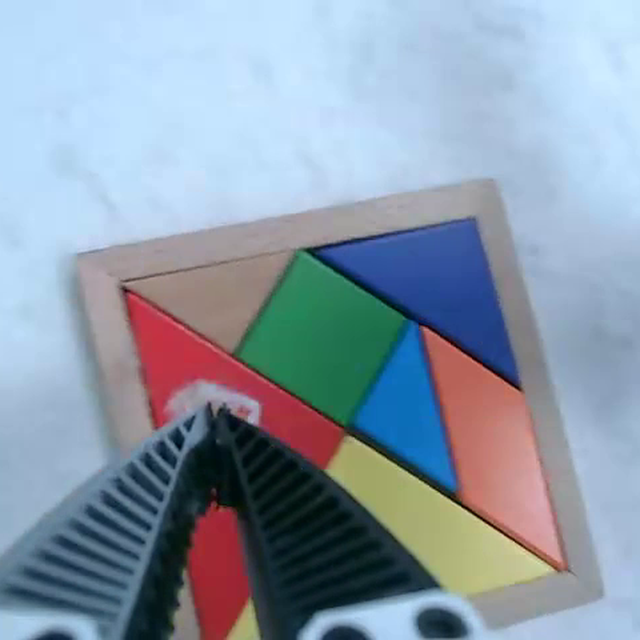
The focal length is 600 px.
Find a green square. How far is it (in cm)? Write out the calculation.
Location: (320, 339)
Endpoints: (267, 302), (377, 372)
Size in the image = sqrt((377 - 267)**2 + (372 - 302)**2) = 130 px
Physical size ~ 3.5 cm
Depth = focal length * physical size / size in the image = 600 * 3.5 / 130 = 16.2 cm
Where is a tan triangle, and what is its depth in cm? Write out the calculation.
Location: (216, 299)
Endpoints: (207, 267), (223, 348)
Size in the image = sqrt((223 - 207)**2 + (348 - 267)**2) = 83 px
Physical size ~ 2.2 cm
Depth = focal length * physical size / size in the image = 600 * 2.2 / 83 = 15.9 cm
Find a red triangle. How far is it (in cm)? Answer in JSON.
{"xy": [178, 359], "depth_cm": 15.7}
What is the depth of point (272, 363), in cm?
15.8
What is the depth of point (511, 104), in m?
0.18
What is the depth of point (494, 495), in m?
0.16
